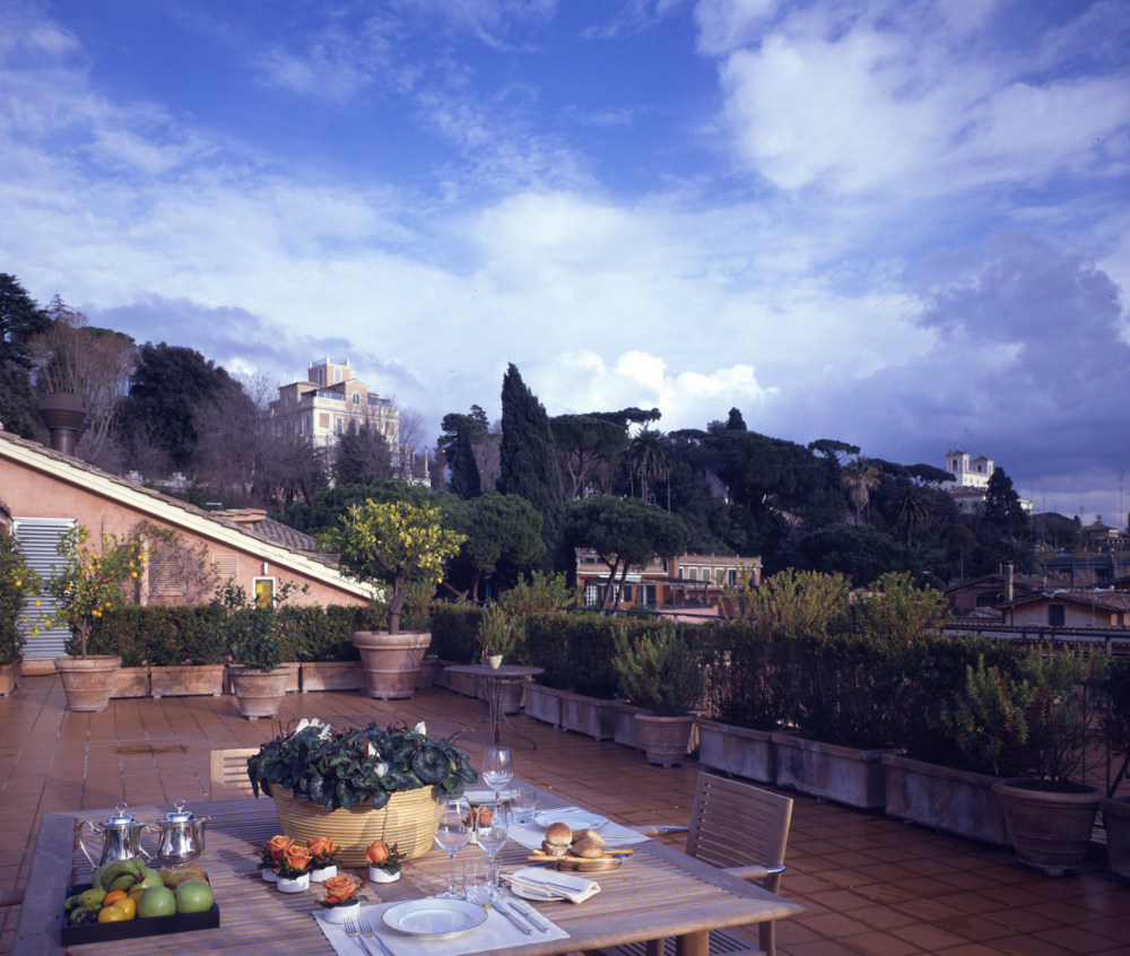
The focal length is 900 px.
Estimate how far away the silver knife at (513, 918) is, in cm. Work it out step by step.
Edges: (494, 900), (533, 932)
True size across the view ≈ 11.5 cm
Apparent size = √((533 - 494)² + (932 - 900)²) = 50 px
Depth = focal length × true size / apparent size = 900 × 11.5 / 50 = 207.0 cm
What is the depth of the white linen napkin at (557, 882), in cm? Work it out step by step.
Edges: (504, 880), (600, 890)
True size across the view ≈ 24.1 cm
Apparent size = √((600 - 504)² + (890 - 880)²) = 97 px
Depth = focal length × true size / apparent size = 900 × 24.1 / 97 = 223.6 cm
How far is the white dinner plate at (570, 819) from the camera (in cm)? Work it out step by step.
Edges: (533, 815), (608, 821)
True size across the view ≈ 24.9 cm
Apparent size = √((608 - 533)² + (821 - 815)²) = 75 px
Depth = focal length × true size / apparent size = 900 × 24.9 / 75 = 298.8 cm
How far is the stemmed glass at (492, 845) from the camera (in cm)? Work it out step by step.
Edges: (496, 802), (492, 895)
True size across the view ≈ 23.6 cm
Apparent size = √((496 - 492)² + (895 - 802)²) = 93 px
Depth = focal length × true size / apparent size = 900 × 23.6 / 93 = 228.4 cm
